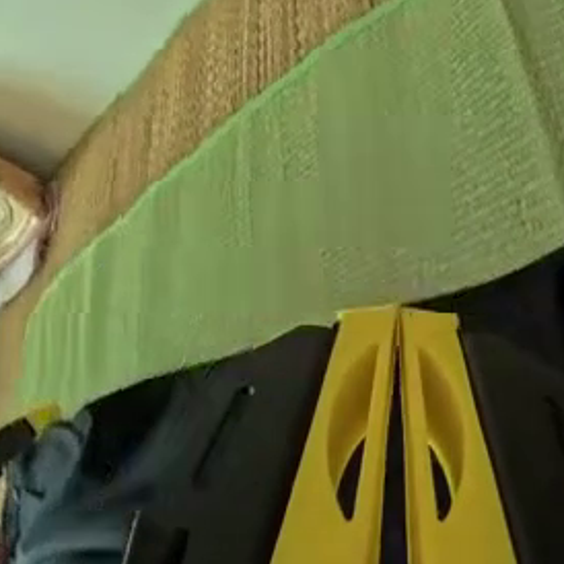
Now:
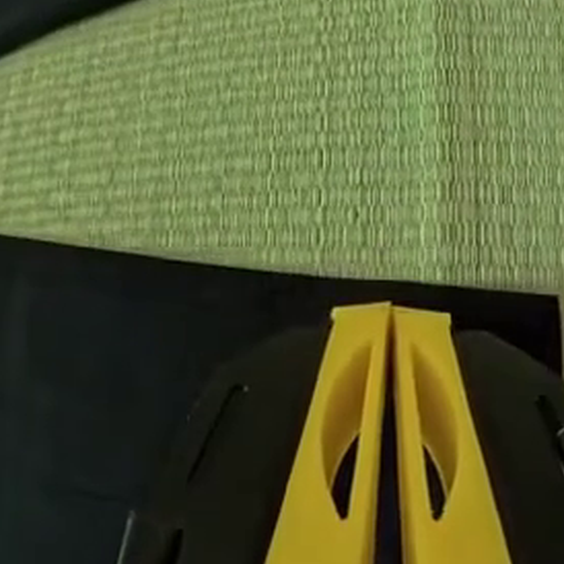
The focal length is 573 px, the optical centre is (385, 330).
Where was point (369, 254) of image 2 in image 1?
out of view
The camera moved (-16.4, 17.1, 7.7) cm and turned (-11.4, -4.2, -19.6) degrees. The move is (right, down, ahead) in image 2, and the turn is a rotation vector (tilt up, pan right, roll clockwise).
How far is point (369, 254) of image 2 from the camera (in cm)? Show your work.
Match in image 1: out of view, so can't triangulate
Estimated depth ≈ 20.3 cm
